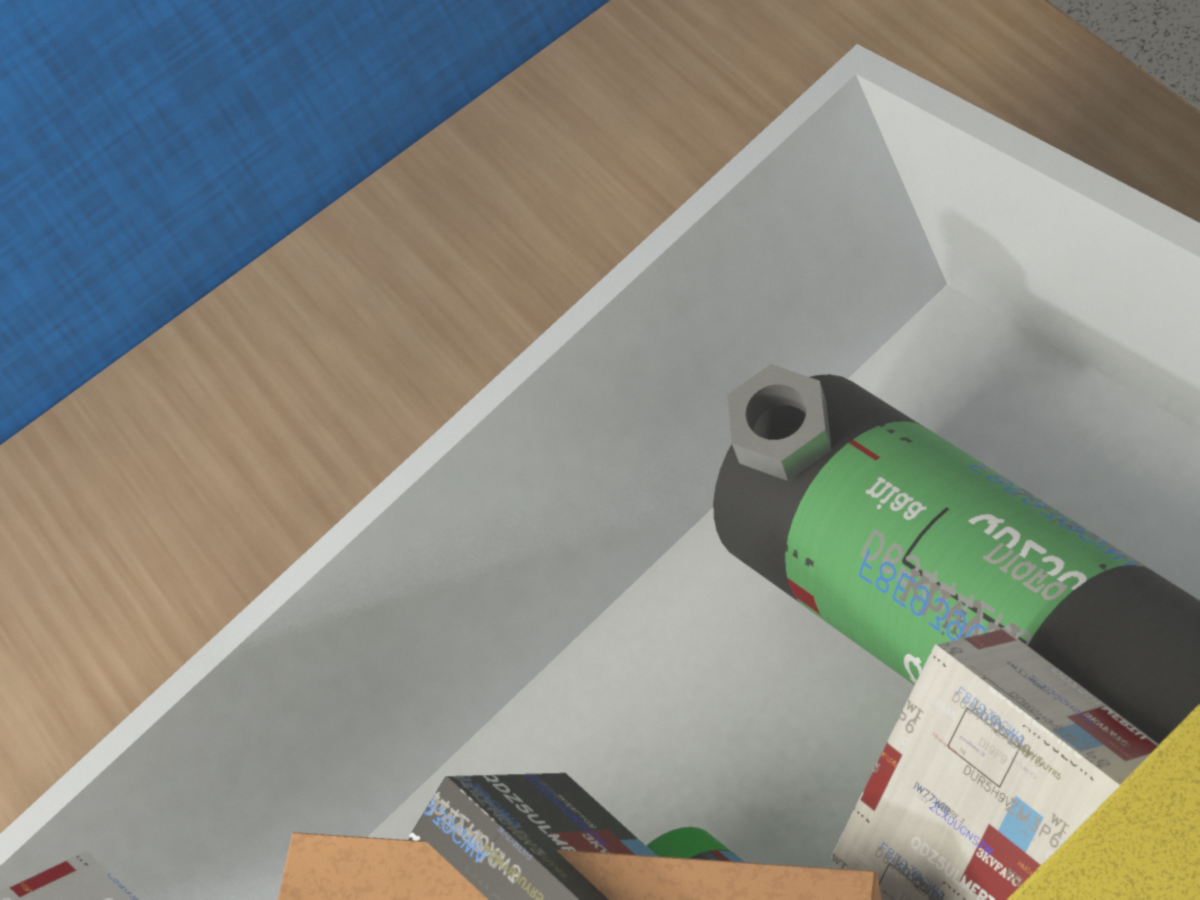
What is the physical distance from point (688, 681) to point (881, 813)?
17.0 centimetres

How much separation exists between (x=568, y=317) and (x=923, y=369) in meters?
0.158

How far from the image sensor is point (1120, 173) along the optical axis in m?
1.245

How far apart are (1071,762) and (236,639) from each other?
0.298m

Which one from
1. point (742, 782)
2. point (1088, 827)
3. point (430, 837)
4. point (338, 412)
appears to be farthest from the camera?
point (338, 412)

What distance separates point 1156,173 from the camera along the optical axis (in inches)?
48.74

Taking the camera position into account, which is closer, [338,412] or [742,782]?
[742,782]

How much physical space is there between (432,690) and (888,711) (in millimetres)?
166

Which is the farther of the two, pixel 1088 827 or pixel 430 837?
pixel 430 837

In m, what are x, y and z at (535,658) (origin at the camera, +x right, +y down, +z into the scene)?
(-0.024, 0.077, 1.186)

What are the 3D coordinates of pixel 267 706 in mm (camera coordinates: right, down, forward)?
(-115, 89, 1112)

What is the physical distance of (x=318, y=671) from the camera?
1119 mm

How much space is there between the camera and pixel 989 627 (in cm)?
103.8

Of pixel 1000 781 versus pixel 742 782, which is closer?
pixel 1000 781

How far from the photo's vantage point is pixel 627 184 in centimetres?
134.4

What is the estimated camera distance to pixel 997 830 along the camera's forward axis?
0.977m

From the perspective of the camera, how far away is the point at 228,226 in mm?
1395

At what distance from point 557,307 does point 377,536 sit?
9.09 inches

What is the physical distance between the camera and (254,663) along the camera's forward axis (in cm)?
109.9

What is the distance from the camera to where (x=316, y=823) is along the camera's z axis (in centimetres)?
115.2

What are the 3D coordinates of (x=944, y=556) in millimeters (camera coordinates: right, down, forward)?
(113, 35, 1057)

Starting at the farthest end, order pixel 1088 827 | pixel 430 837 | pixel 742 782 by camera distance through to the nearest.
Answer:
1. pixel 742 782
2. pixel 430 837
3. pixel 1088 827

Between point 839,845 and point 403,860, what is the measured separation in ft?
0.453
